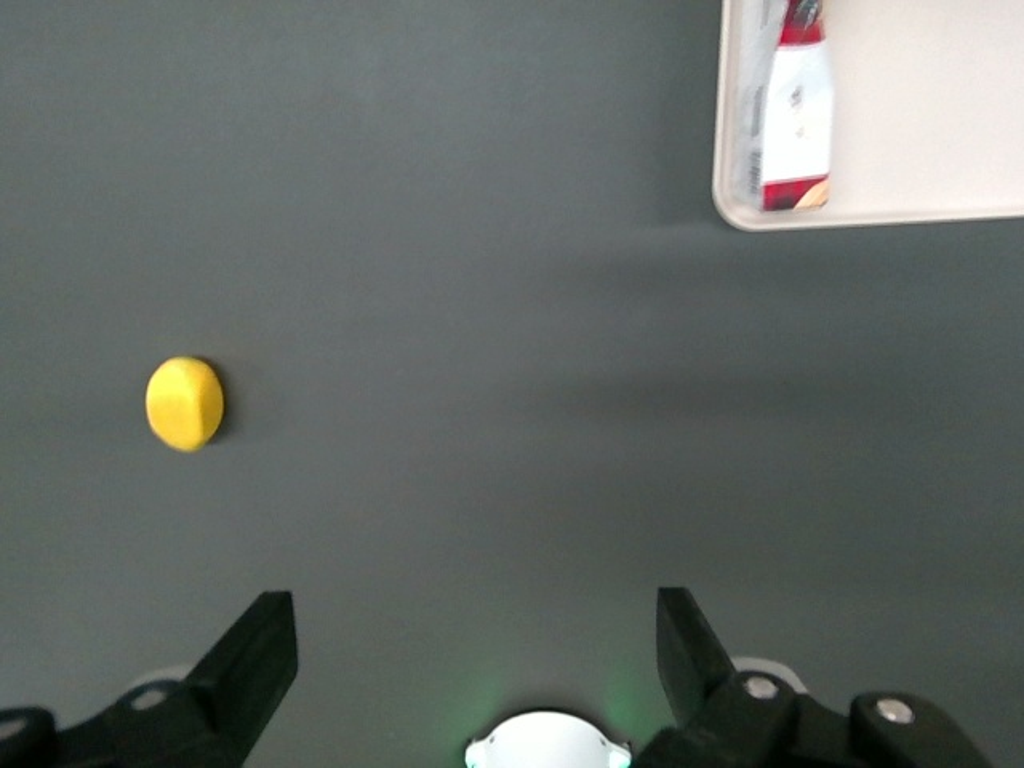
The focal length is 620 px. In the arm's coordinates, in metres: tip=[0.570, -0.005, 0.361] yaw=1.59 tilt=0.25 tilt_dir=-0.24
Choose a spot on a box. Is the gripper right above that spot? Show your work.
Box: pixel (797, 114)
Where the gripper would land: (528, 271)
Error right in the image ≈ 0.195 m
Error up in the image ≈ 0.120 m
Image right, in the arm's axes = (cos(yaw), sin(yaw)) = (cos(1.59), sin(1.59)) = (-0.019, 1.000)
Image up, in the arm's axes = (-sin(yaw), cos(yaw)) = (-1.000, -0.019)
Move = error right × image right + error up × image up = 0.195 × (-0.019, 1.000) + 0.120 × (-1.000, -0.019) = (-0.124, 0.193) m
New position = tip + move = (0.570, -0.005) + (-0.124, 0.193) = (0.446, 0.188) m
Distance to move = √((-0.124)² + 0.193²) = 0.229 m
Lined up (within 0.02 m)? 0.229 ≥ 0.02, so no
